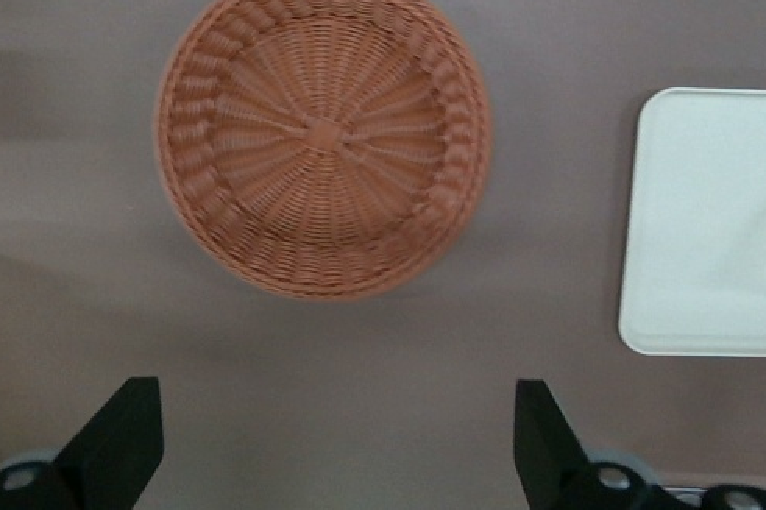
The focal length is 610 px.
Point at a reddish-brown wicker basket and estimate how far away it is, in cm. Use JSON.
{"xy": [323, 119], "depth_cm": 56.6}
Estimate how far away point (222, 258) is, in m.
0.546
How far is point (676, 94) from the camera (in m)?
0.566
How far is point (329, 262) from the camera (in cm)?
57.5
